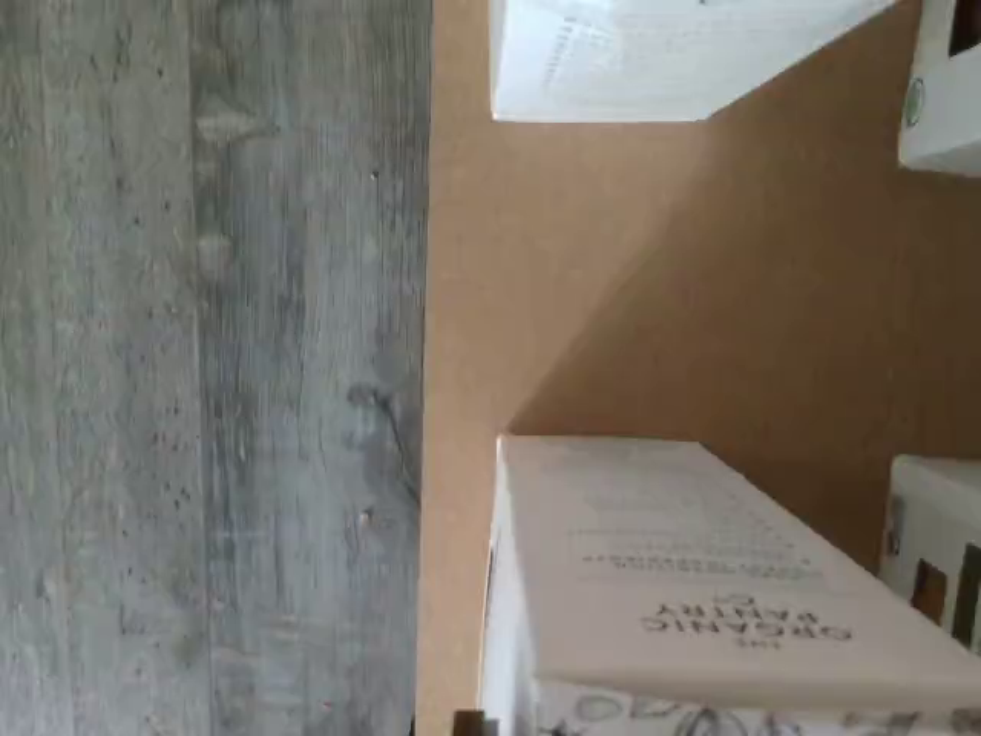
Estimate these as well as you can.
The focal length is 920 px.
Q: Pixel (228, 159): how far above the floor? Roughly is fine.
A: 0 millimeters
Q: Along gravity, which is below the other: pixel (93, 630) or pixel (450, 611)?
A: pixel (93, 630)
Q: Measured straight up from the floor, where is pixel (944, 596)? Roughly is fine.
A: 127 millimeters
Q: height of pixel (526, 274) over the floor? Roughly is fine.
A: 72 millimeters
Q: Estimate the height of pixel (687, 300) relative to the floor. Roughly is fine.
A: 75 millimeters
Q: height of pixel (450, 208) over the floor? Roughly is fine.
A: 71 millimeters
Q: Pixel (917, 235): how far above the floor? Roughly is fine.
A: 80 millimeters
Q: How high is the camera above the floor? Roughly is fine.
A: 364 millimeters
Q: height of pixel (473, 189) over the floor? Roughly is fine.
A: 71 millimeters
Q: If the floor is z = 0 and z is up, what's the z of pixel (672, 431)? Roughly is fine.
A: 76 millimeters
